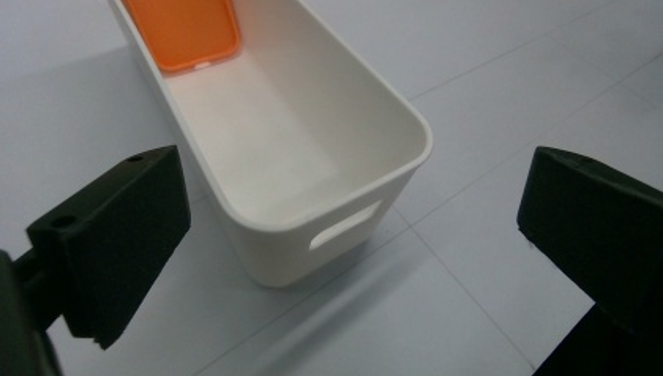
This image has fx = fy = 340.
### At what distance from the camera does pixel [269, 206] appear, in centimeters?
I'd estimate 23.1 cm.

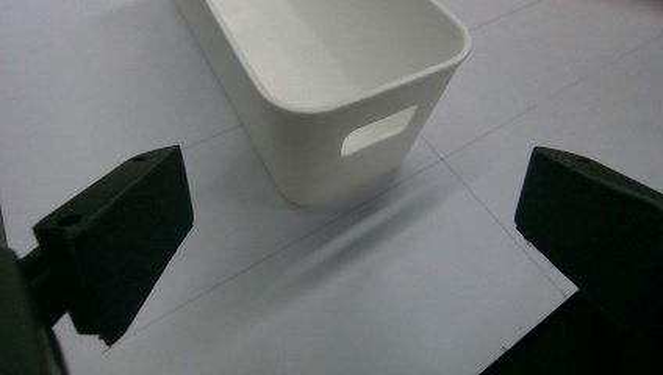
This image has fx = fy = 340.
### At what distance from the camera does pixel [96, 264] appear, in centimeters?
I'd estimate 5.9 cm.

